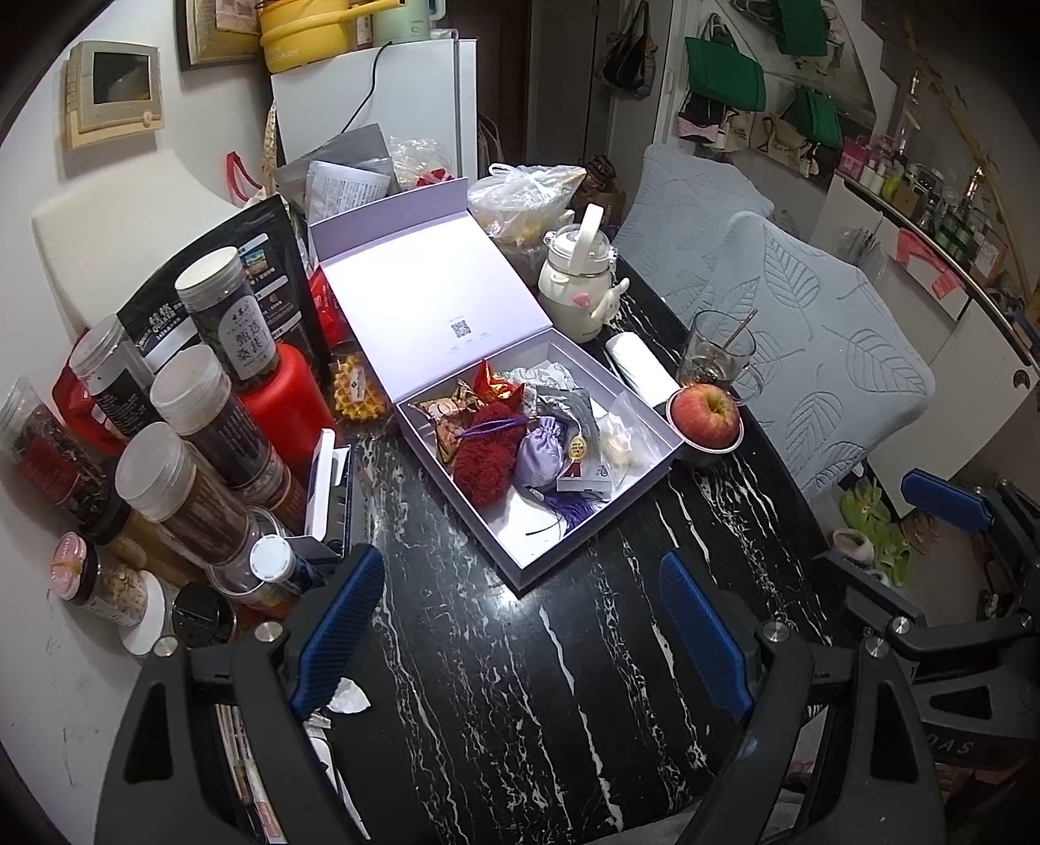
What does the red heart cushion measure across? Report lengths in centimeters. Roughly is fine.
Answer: I'd need a view that shows the red heart cushion, and this one doesn't.
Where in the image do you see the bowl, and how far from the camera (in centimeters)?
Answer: x=710, y=453, 40 cm
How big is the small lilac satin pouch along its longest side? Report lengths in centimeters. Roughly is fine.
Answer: 8 cm.
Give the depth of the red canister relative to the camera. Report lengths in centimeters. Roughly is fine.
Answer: 31 cm.
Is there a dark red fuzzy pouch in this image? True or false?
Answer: True.
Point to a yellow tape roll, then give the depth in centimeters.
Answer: The camera can't see the yellow tape roll from here.
